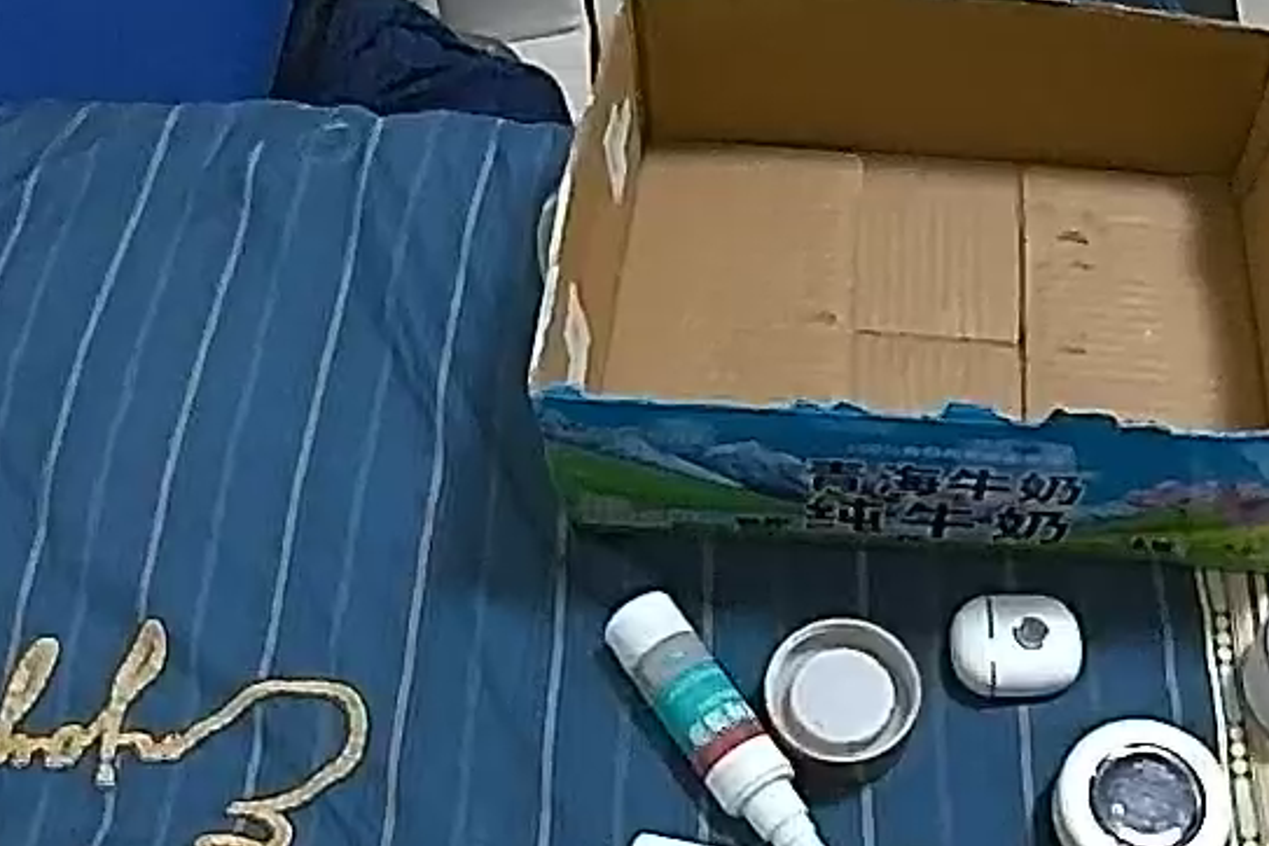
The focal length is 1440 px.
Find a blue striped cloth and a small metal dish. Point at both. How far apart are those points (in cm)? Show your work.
Blue striped cloth: pixel (99, 538), depth: about 61.4 cm
Small metal dish: pixel (847, 683), depth: about 59.4 cm
Gap across the image: about 36.0 cm
Depth gap = 61.4 - 59.4 = 2.0 cm
Total distance = sqrt(gap across the image^2 + depth gap^2) = sqrt(36.0^2 + 2.0^2) = 36.1 cm
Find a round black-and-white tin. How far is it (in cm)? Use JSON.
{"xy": [1143, 807], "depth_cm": 57.4}
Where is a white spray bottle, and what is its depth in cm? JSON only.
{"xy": [718, 730], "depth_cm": 57.5}
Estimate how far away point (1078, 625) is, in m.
0.626
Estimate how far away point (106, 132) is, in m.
0.710
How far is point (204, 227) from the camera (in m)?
0.691
